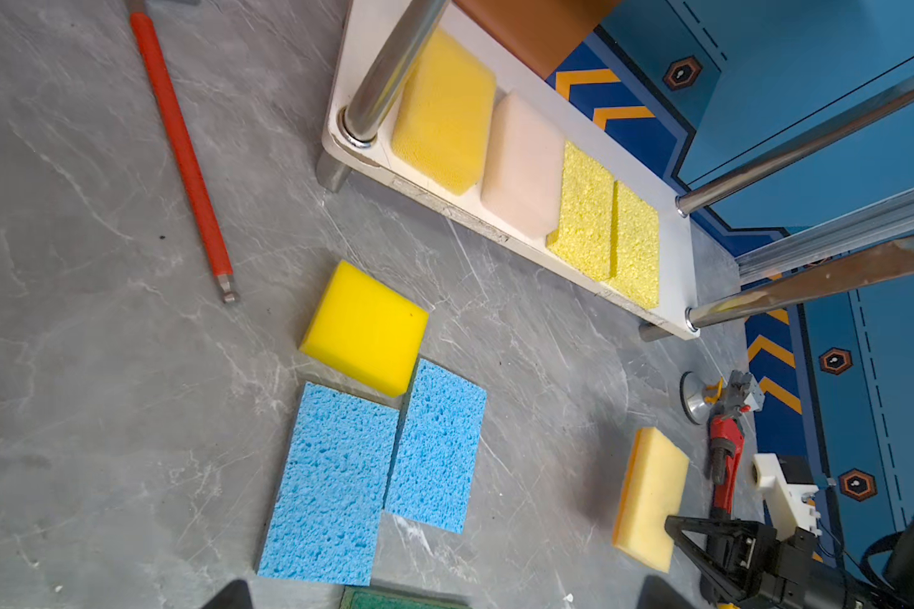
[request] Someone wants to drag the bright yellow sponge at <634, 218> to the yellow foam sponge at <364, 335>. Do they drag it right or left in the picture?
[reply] left
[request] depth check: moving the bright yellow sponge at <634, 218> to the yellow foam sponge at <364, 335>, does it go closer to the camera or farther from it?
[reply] closer
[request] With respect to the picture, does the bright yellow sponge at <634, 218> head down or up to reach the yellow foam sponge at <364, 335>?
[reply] down
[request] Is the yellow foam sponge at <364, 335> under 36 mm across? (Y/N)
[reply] N
